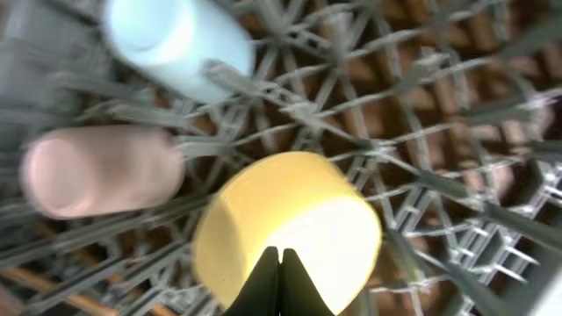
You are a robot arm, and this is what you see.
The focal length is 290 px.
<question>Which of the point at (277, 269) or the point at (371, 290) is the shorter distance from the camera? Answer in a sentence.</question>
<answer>For the point at (277, 269) versus the point at (371, 290), closer to the camera is the point at (277, 269).</answer>
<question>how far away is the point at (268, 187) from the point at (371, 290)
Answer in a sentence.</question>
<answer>distance from the point at (371, 290) to the point at (268, 187) is roughly 0.152 m</answer>
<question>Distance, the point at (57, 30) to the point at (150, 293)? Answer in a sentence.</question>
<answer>A straight line from the point at (57, 30) to the point at (150, 293) would be 0.269 m long.</answer>
